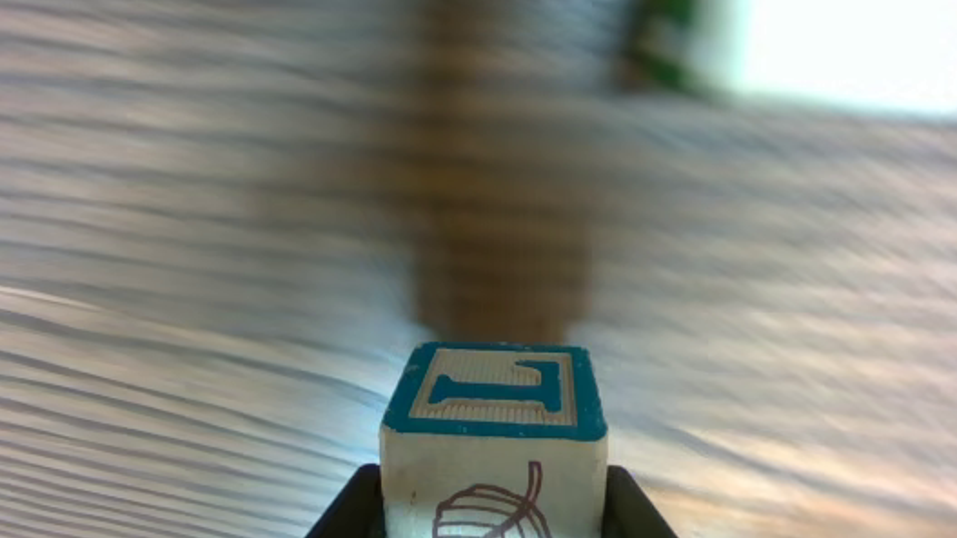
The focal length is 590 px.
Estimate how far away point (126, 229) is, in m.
0.111
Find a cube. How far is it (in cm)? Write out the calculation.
Pixel: (494, 420)
Edge pixels: (382, 480), (603, 480)
Apparent span = 603 - 382 = 221 px
Physical span ≈ 3.0 cm
Depth = focal length × physical span / apparent span = 590 × 3.0 / 221 = 8.0 cm
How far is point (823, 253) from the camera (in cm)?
11.0
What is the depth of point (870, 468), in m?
0.130
